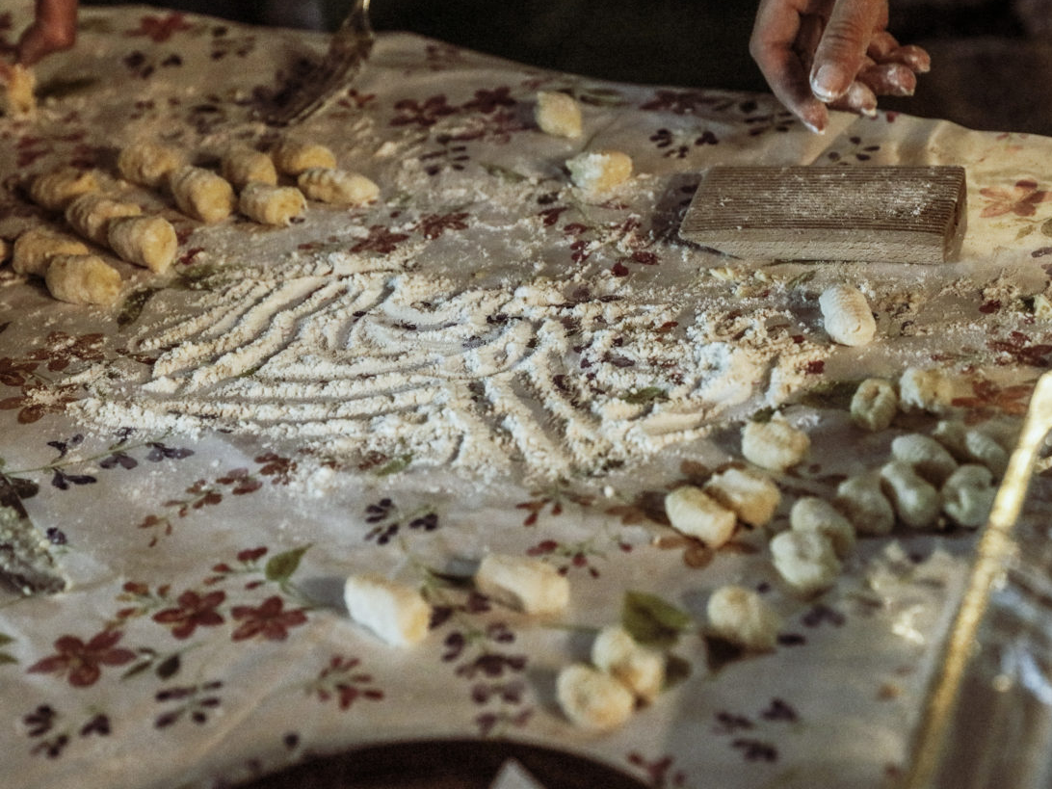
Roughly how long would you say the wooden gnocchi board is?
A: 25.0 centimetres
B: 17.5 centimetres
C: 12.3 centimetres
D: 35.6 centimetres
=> C
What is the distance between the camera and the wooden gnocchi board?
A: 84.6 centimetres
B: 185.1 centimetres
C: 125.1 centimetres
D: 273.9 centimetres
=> A
